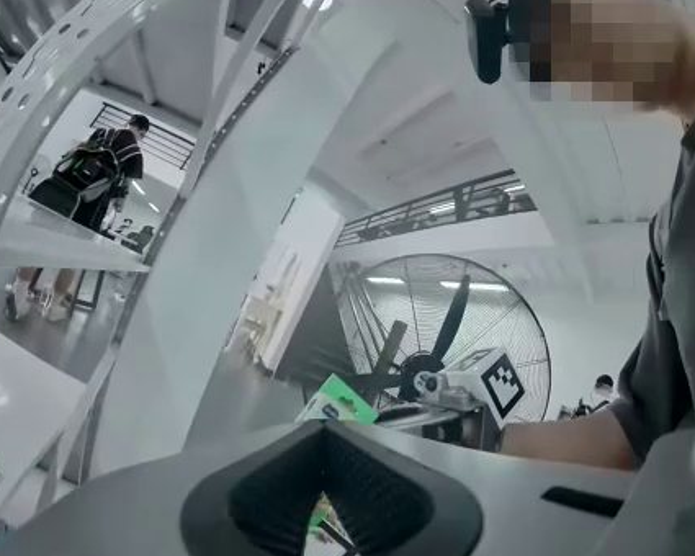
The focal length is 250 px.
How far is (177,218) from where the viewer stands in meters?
0.48

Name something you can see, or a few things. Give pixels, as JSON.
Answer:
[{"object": "package", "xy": [337, 404]}]

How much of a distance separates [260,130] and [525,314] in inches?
35.76

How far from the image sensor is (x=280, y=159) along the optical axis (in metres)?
0.59

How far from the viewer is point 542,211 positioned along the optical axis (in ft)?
6.18

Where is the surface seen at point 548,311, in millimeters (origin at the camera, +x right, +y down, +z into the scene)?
(2771, 416, 2932)

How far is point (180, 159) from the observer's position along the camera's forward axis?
12.914 ft

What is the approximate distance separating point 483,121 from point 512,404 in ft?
6.04

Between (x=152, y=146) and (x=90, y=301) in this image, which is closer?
(x=90, y=301)

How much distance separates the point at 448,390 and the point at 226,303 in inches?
19.45

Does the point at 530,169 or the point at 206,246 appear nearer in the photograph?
the point at 206,246

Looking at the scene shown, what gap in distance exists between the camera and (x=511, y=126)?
4.662ft

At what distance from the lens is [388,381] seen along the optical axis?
0.70m

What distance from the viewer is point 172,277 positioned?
473 mm

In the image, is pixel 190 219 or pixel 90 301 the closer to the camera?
pixel 190 219

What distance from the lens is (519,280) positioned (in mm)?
3434

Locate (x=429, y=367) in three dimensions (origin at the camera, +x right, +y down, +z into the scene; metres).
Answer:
(0.239, 0.254, 0.676)

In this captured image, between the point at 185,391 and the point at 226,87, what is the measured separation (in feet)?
2.30
